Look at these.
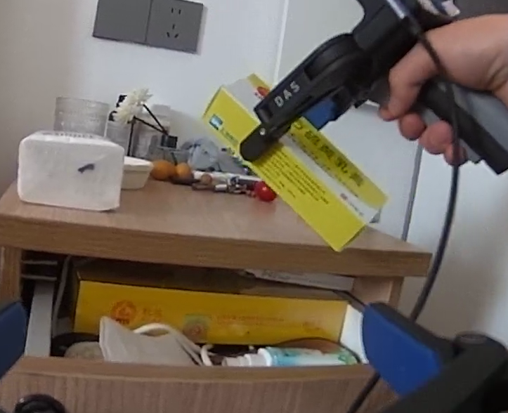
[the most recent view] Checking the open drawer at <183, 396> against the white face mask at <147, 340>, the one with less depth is the open drawer.
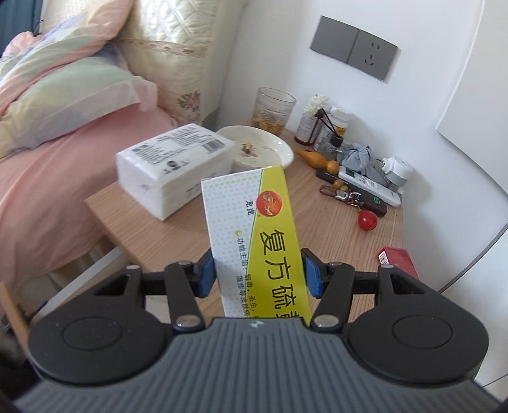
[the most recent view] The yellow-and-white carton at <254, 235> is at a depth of 122 mm.
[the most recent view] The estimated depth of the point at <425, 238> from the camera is 485 mm.
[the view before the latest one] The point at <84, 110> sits 687 mm from the camera.
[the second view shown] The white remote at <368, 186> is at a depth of 414 mm.
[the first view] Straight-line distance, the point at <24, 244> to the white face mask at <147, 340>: 123 mm.
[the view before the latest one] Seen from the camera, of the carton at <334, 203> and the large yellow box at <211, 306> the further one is the large yellow box.
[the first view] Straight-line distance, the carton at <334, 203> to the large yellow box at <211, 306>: 152 mm.
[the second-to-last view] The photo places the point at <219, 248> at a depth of 413 mm.
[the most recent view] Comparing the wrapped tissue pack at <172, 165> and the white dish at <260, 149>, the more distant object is the white dish.
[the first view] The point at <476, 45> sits 279 mm from the camera.
